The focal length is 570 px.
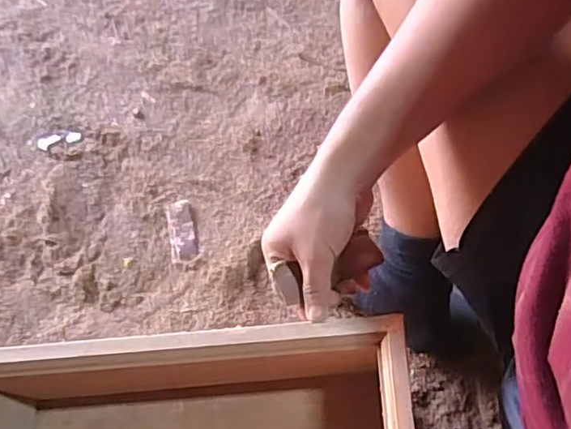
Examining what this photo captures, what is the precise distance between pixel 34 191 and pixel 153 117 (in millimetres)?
203

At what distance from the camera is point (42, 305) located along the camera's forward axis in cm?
81.6

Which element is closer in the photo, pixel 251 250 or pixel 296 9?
pixel 251 250

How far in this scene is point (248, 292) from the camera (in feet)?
2.567

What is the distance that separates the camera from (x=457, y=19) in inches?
15.48

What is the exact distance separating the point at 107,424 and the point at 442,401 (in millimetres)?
377

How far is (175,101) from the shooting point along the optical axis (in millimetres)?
953

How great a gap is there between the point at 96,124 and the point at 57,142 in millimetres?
62

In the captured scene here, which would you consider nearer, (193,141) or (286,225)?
(286,225)

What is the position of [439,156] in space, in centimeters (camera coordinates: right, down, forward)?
(12.5, -4.4, 45.8)

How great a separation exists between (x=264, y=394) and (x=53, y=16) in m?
0.788

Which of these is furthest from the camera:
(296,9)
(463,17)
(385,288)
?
(296,9)

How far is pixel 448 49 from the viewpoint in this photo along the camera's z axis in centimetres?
40.5

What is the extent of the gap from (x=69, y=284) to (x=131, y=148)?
22.5cm

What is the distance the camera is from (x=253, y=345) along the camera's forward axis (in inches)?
18.17

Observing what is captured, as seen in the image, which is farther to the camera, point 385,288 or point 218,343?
point 385,288

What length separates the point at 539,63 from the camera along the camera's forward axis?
41.3 centimetres

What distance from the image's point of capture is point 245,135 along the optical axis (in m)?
0.908

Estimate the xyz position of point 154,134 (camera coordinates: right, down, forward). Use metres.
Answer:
(-0.189, -0.112, 0.926)

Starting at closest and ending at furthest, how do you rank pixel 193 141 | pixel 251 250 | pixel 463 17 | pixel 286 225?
pixel 463 17 < pixel 286 225 < pixel 251 250 < pixel 193 141

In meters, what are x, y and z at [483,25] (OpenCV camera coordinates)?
(0.136, -0.124, 0.396)

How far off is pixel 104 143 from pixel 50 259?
0.198 meters

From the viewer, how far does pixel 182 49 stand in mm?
1000
